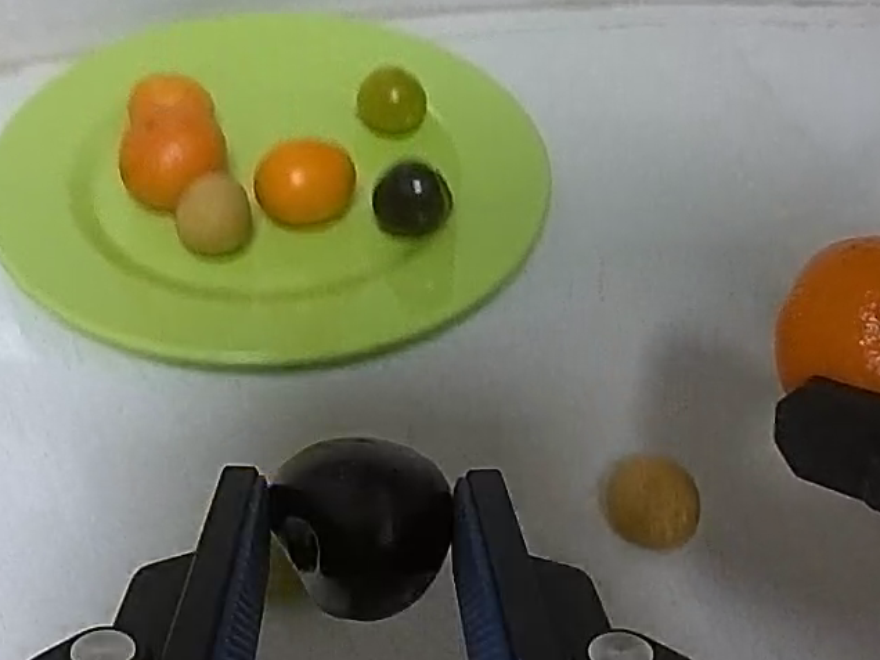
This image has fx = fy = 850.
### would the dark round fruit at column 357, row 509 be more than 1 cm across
Yes

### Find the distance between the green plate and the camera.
Approximately 28.6 cm

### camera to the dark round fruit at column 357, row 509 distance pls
Approximately 11.2 cm

